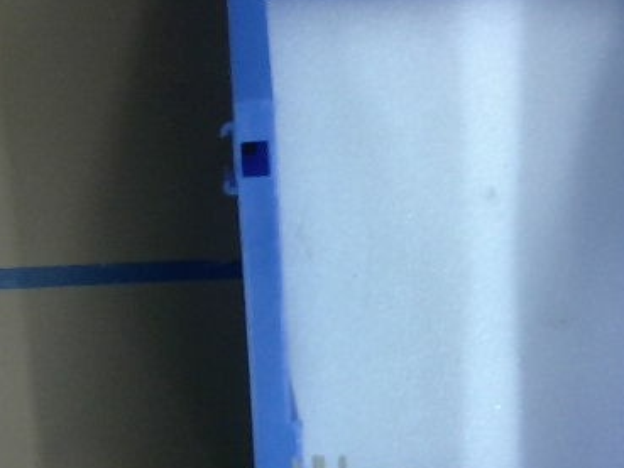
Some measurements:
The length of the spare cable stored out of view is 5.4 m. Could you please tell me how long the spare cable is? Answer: The spare cable is 5.4 m long.
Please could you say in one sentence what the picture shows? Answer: The picture is a close view of what looks like a blue-edged container with a pale interior, next to a brownish surface with a blue line on it.
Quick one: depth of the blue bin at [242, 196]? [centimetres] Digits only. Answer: 24.2
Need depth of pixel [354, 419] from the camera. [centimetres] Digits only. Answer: 37.0
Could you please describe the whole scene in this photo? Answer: A pale, smooth surface fills the right side of the view, bordered by an upright blue edge with a small dark square opening in it. To the left is a dim brownish surface crossed by a blue stripe. A few small greyish shapes poke in at the bottom of the frame.
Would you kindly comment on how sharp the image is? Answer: Rather blurry and soft.
